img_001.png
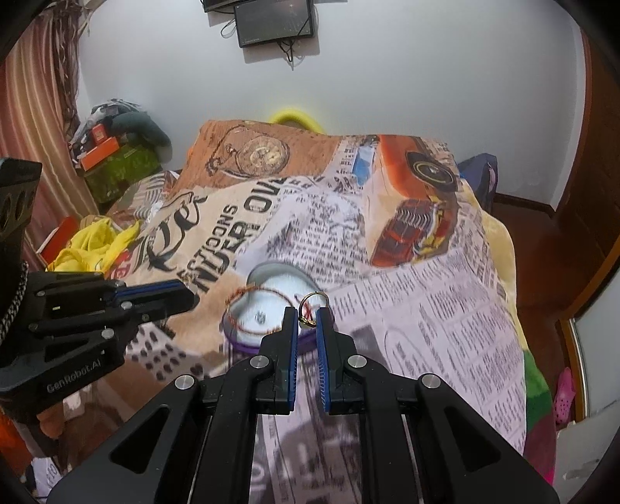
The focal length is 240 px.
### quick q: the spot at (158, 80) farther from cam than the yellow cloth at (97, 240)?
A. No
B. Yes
B. Yes

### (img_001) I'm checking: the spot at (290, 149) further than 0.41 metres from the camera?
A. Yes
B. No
A. Yes

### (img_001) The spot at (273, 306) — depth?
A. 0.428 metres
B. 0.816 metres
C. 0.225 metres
C. 0.225 metres

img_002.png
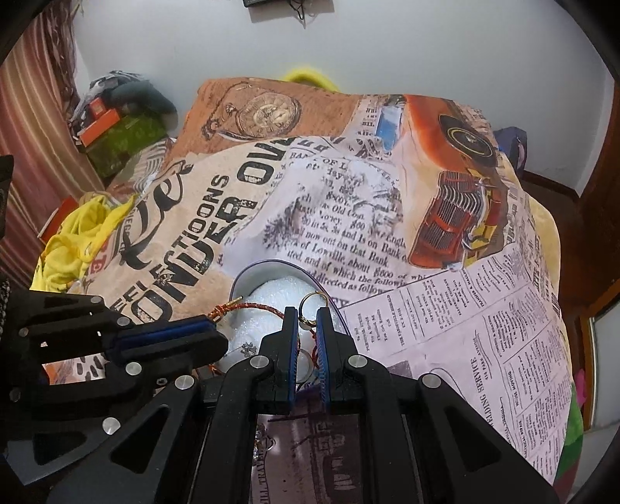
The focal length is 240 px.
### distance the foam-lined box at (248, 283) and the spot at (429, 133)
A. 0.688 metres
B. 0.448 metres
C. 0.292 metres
B. 0.448 metres

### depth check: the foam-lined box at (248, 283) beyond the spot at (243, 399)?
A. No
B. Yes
B. Yes

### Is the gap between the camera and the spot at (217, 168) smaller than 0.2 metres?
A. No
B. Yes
A. No

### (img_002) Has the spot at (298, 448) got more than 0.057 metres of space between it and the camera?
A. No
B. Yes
B. Yes

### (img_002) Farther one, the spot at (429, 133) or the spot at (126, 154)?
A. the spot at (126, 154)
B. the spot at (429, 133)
A. the spot at (126, 154)

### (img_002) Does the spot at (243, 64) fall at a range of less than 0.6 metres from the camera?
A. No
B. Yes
A. No

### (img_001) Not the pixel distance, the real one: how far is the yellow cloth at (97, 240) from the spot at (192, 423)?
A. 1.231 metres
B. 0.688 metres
B. 0.688 metres

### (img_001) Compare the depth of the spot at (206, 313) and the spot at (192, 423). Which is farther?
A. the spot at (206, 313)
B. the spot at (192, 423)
A. the spot at (206, 313)

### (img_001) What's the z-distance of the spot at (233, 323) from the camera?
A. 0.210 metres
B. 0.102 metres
A. 0.210 metres

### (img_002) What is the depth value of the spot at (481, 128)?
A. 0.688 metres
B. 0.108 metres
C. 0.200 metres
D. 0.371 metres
D. 0.371 metres

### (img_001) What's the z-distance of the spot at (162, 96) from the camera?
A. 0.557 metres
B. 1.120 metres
B. 1.120 metres

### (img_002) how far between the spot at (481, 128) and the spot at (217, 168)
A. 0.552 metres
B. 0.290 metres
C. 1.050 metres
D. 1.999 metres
A. 0.552 metres

